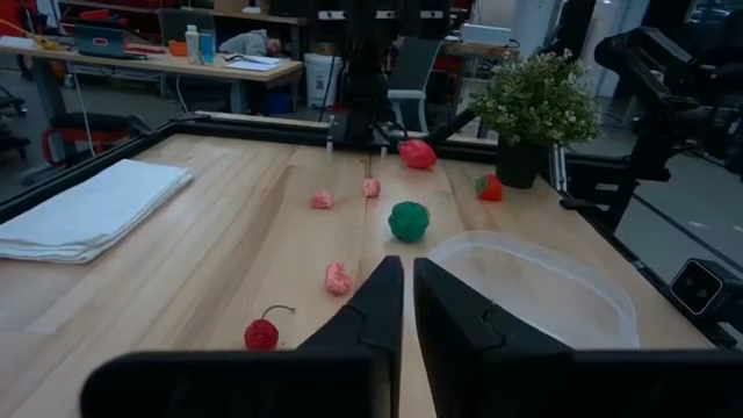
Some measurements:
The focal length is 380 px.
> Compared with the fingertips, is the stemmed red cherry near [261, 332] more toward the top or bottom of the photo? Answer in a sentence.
The stemmed red cherry near [261, 332] is closer to the bottom edge than the fingertips.
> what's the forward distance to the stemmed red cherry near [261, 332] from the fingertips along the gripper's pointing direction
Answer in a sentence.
The fingertips would draw level with the stemmed red cherry near [261, 332] after a forward move of 14.9 centimetres.
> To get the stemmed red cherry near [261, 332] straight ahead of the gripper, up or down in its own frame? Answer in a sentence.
For pointing at the stemmed red cherry near [261, 332], the required vertical shift in the gripper's own frame is down.
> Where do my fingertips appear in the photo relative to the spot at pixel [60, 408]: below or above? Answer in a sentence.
In the photo, the fingertips are above the spot at pixel [60, 408].
